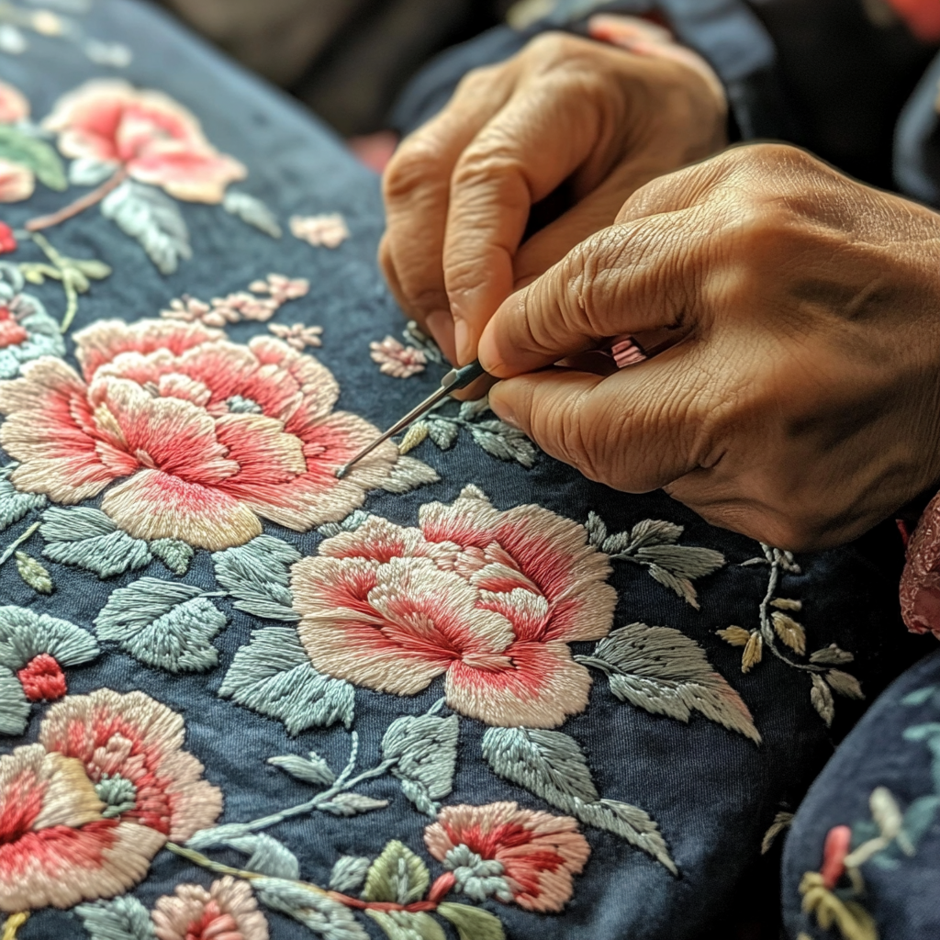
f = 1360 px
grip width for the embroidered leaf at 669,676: 1.8 centimeters.
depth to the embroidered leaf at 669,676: 29.8 centimeters.
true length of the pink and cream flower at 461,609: 7.2 centimeters.
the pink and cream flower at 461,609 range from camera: 30.5 centimeters.
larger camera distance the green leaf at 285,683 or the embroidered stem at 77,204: The embroidered stem.
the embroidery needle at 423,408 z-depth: 33.5 centimeters.
